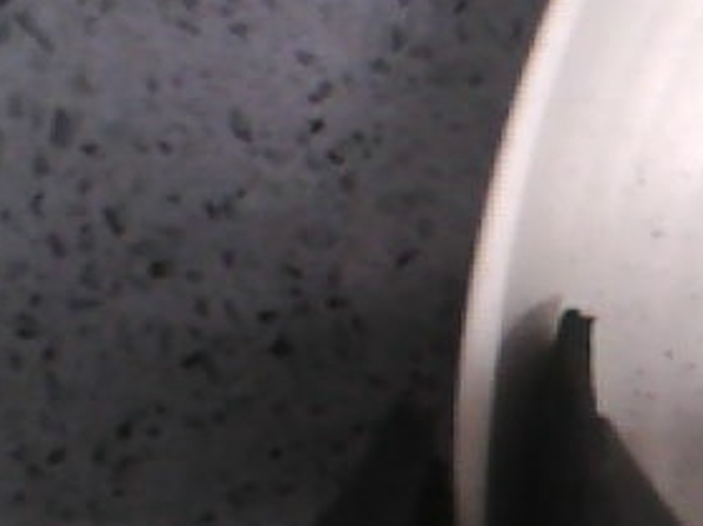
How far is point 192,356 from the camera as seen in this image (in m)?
0.134

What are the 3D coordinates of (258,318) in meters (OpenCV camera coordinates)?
(-0.010, 0.006, 0.134)

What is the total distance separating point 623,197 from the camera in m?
0.137

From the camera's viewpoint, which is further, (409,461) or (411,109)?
(411,109)

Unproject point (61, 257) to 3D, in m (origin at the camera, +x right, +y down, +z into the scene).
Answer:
(-0.029, -0.001, 0.131)

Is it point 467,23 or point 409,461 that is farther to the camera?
point 467,23

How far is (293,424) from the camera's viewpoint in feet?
0.445

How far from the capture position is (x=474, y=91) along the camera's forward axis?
13.6 centimetres

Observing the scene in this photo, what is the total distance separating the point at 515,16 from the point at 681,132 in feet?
0.078

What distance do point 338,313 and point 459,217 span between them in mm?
17

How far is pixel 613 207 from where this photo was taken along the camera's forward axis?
136 millimetres

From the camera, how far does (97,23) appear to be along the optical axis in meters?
0.130

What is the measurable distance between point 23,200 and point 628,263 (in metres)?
0.065

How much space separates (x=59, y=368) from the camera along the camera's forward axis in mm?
132

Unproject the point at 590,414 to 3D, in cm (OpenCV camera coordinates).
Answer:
(2.2, 1.4, 11.4)

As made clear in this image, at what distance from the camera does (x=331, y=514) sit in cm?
10.0

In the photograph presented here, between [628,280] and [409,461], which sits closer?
[409,461]

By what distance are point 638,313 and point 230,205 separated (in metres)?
0.047

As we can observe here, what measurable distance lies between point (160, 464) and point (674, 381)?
58 mm

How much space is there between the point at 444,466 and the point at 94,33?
0.057 meters

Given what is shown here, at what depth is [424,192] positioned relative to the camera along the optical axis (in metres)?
0.136
